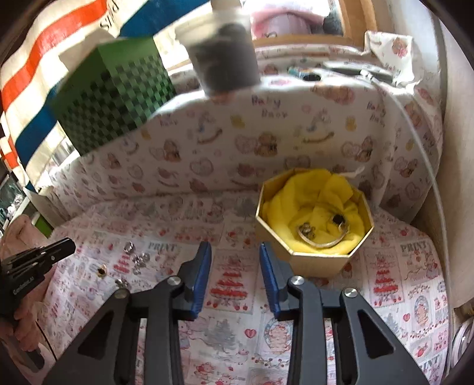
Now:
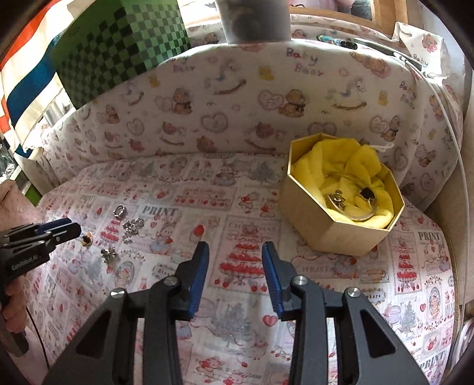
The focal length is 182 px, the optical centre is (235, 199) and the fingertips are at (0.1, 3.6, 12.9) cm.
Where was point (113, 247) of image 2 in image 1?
[125, 277]
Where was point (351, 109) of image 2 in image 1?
[320, 141]
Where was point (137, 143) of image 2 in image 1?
[138, 185]
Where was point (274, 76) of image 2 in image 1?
[244, 123]
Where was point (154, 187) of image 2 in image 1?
[156, 225]
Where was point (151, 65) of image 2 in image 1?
[141, 121]
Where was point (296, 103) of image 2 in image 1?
[269, 144]
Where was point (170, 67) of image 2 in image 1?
[157, 123]
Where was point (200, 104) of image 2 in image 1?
[187, 153]
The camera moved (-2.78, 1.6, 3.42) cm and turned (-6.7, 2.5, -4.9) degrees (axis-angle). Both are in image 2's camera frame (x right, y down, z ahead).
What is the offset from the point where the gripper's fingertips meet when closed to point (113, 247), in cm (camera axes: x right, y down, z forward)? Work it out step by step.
Match in image 1: (125, 277)
Lens distortion: too large to triangulate
Depth ≈ 17.7 cm
Right of the camera ≈ -14.7 cm
Down from the camera ≈ 5.7 cm
Offset = (right, down, depth) - fingertips = (-14.7, 5.7, 17.7) - (0.1, 3.6, 12.9) = (-14.8, 2.1, 4.8) cm
Is that point where the fingertips would close? no
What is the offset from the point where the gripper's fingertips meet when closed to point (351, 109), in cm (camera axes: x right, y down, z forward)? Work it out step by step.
Match in image 1: (320, 141)
Lens distortion: too large to triangulate
Depth ≈ 14.8 cm
Right of the camera ≈ 12.4 cm
Down from the camera ≈ -9.7 cm
Offset = (right, down, depth) - fingertips = (12.4, -9.7, 14.8) - (0.1, 3.6, 12.9) = (12.3, -13.3, 1.9) cm
Is that point where the fingertips would close? no
